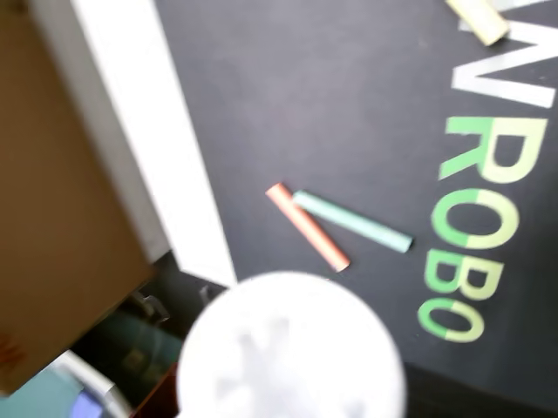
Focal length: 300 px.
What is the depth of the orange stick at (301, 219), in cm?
21.4
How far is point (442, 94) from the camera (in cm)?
14.1
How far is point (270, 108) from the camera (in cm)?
18.8
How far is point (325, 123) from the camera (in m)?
0.176
